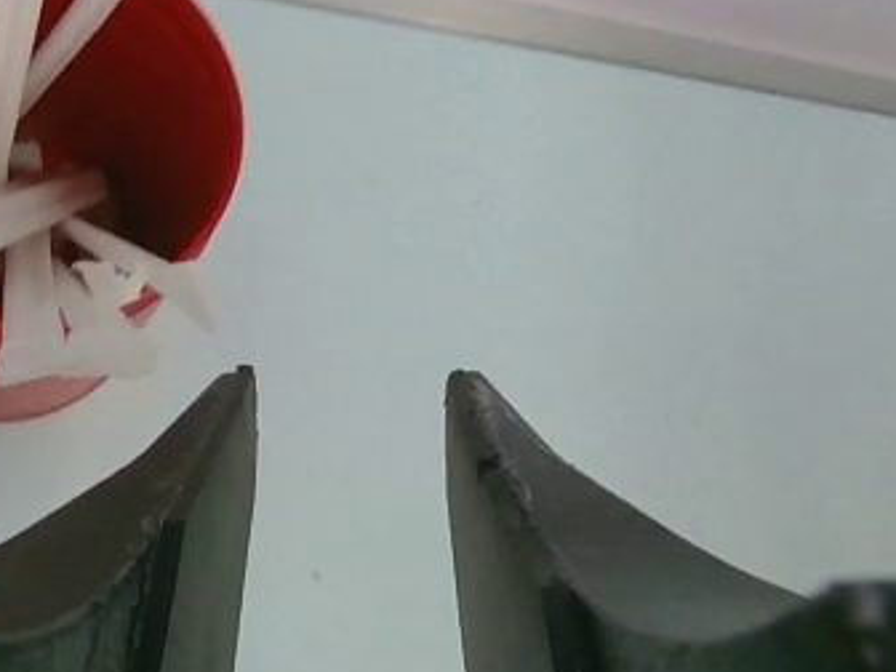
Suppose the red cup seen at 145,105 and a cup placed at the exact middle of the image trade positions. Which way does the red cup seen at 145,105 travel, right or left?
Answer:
right
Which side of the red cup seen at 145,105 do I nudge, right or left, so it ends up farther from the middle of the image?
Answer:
right
